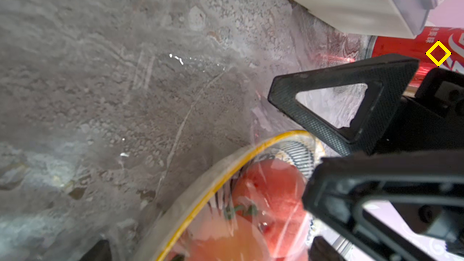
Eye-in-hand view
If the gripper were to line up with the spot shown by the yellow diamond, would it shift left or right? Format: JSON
{"value": "right"}
